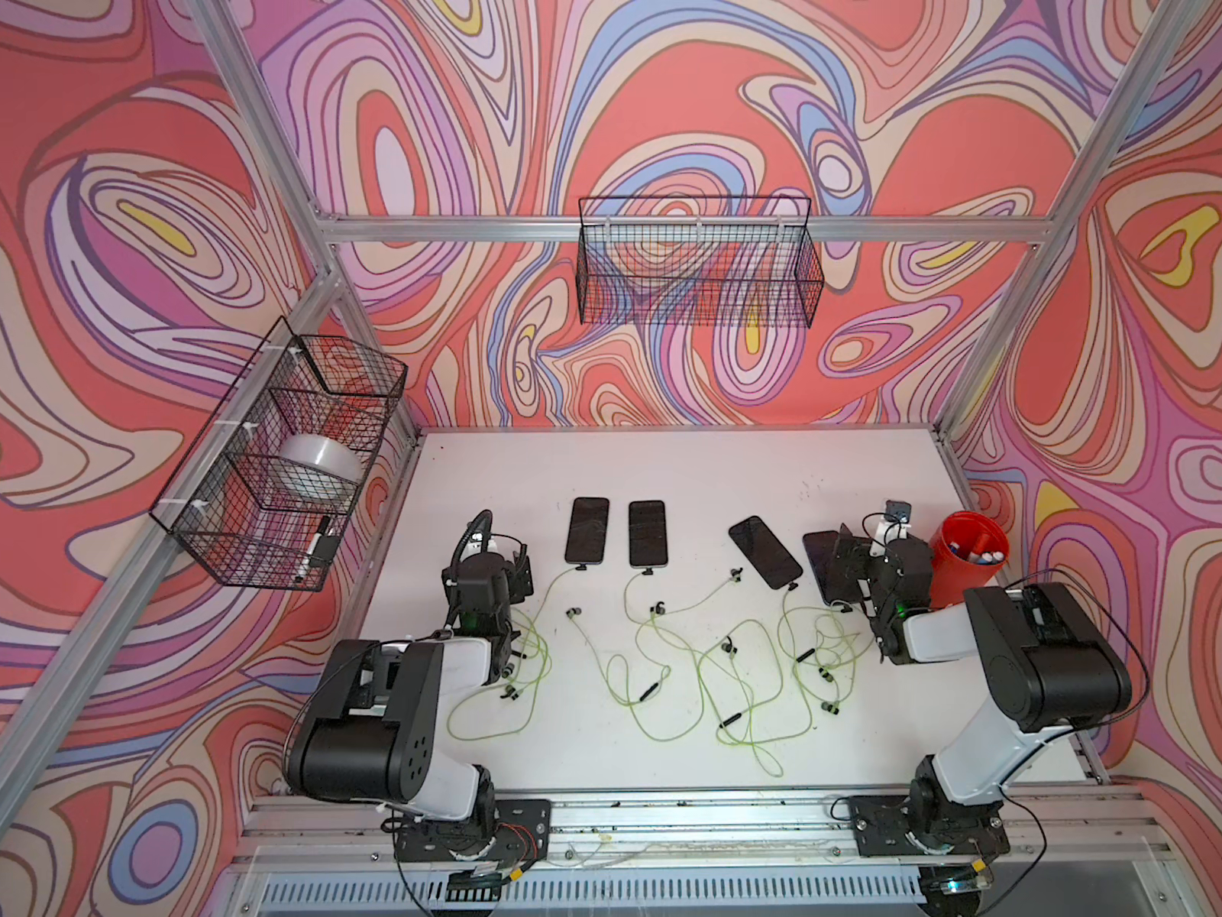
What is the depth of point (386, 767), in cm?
43.8
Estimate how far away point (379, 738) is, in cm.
44.9
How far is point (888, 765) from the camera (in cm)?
82.2
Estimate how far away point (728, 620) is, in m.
0.948
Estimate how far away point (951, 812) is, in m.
0.643
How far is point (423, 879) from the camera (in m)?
0.719
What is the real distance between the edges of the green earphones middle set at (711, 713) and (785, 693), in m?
0.121
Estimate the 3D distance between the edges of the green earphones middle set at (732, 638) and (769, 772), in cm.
19.9
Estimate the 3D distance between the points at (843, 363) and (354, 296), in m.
0.935
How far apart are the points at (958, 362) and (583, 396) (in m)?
0.779
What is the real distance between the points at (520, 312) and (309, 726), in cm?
79.5
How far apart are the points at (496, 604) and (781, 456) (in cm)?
69.5
